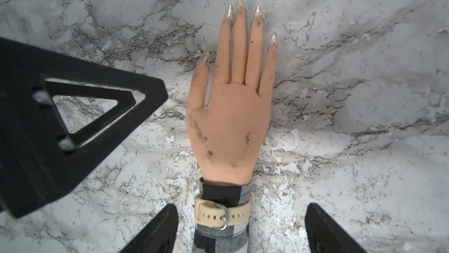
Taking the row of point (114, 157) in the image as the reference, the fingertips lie below it.
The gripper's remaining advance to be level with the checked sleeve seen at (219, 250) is 0.8 inches.
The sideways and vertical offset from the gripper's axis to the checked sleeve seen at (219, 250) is 0.6 inches left and 2.9 inches down.
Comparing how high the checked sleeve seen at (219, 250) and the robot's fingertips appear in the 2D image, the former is lower.
